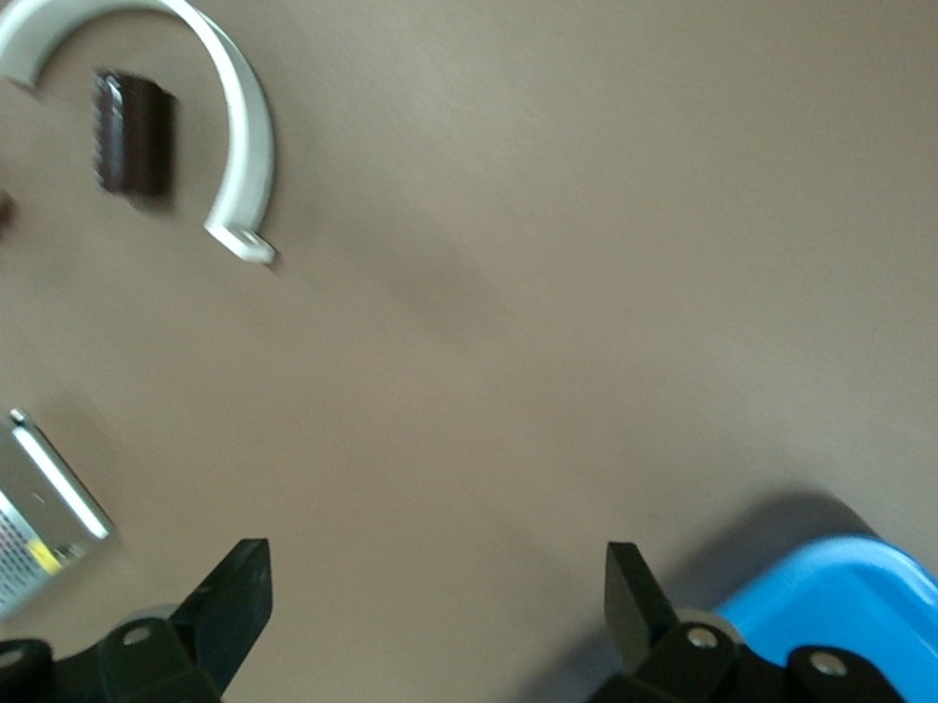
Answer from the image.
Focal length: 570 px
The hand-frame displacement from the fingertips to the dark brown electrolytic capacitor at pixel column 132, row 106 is 16.9 cm left, 18.2 cm up and 14.8 cm forward.
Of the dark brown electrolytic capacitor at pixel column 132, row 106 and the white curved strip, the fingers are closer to the dark brown electrolytic capacitor.
